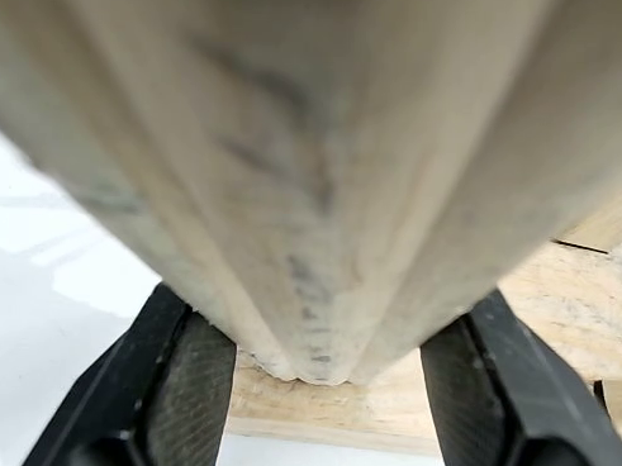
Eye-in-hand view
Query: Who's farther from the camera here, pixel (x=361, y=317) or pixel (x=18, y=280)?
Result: Farther: pixel (x=18, y=280)
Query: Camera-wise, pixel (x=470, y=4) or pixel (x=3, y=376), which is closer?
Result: It looks like pixel (x=470, y=4) is nearer.
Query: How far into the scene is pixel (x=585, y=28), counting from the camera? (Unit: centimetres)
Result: Looks like 2.8 cm.
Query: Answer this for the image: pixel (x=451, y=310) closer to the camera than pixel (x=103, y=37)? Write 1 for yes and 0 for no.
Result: 0
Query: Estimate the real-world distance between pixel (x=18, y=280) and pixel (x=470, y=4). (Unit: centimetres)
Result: Looks like 17.7 cm.
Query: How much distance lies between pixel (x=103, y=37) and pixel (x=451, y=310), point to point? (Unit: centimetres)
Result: Approximately 5.9 cm.
